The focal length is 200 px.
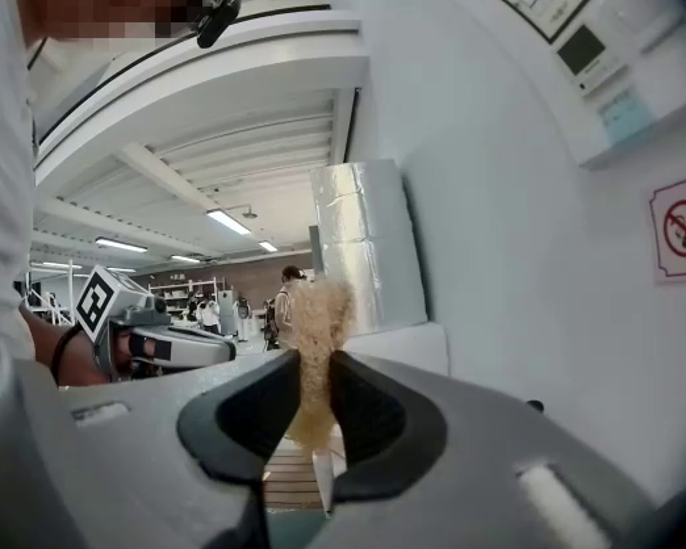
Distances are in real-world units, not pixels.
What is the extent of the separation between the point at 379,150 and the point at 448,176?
0.659m

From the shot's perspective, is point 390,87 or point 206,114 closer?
point 390,87

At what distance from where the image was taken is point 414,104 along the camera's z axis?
569mm

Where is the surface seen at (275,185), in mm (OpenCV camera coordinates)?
(-1001, -1322, 2652)

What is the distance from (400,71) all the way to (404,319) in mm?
1004

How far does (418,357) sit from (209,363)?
0.671 meters

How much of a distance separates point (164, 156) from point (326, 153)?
1.861 m

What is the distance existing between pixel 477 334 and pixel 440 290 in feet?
0.676

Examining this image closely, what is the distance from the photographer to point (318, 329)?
10.5 centimetres

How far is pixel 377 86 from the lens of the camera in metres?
0.788

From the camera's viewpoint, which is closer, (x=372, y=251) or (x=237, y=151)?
(x=372, y=251)

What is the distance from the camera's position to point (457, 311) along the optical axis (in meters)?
0.616

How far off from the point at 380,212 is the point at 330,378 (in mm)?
733

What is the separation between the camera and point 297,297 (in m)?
0.106

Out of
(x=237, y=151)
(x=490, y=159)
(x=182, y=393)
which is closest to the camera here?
(x=182, y=393)

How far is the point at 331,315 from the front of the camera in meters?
0.107

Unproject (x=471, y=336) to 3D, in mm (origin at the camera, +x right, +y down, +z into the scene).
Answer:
(392, 197, 560)

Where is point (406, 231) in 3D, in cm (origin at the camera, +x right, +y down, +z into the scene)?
(25.3, -16.4, 75.9)

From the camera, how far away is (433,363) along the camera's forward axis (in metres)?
0.667

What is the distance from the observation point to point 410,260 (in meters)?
0.754

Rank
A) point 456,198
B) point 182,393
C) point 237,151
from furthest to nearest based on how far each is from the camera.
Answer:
point 237,151 > point 456,198 > point 182,393

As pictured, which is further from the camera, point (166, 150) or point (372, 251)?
point (166, 150)

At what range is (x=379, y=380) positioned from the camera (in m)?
0.078
